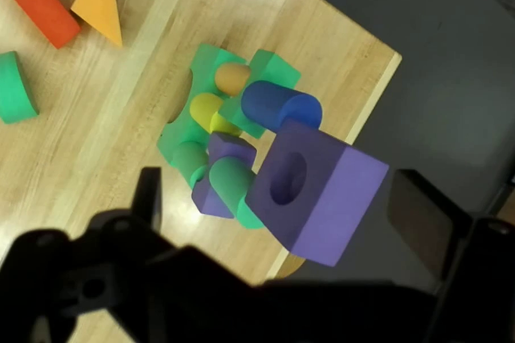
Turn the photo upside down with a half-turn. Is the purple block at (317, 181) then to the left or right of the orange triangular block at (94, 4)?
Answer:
left
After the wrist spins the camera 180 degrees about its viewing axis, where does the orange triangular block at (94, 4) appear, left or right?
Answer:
right
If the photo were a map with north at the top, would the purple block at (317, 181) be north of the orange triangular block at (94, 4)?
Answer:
no
